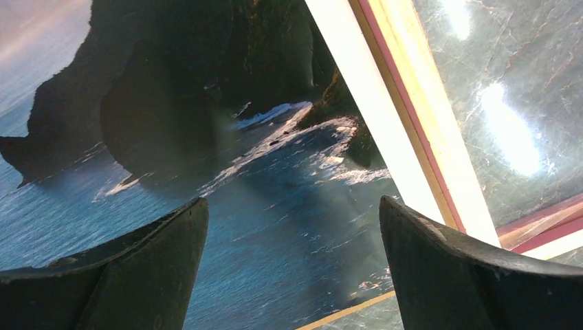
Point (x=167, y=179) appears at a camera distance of 6.6 inches.
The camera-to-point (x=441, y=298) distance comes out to 3.4 inches.
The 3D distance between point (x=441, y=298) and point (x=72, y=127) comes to 7.1 inches.
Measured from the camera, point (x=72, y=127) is 6.0 inches away.
